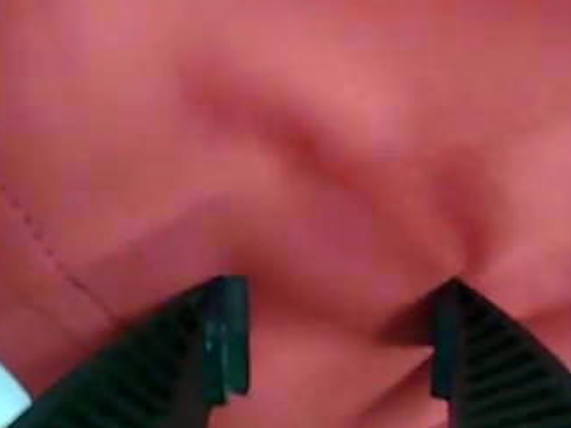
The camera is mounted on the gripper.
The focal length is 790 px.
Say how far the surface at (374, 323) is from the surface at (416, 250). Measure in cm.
The real-world distance between the surface at (374, 323) and the surface at (416, 250) is approximately 1.4cm.
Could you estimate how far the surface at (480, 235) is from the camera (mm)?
The z-distance from the camera to the surface at (480, 235) is 126mm.
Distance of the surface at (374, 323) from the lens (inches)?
In camera coordinates, the surface at (374, 323) has a depth of 5.1in.
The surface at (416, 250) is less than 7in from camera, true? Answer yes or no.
Yes.
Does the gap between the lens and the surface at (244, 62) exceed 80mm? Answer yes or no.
Yes.
